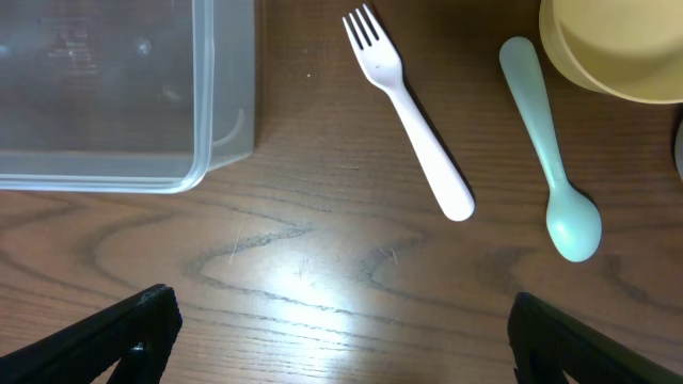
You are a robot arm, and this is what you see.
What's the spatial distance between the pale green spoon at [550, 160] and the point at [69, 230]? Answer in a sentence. The 3D distance between the pale green spoon at [550, 160] and the point at [69, 230] comes to 38 cm.
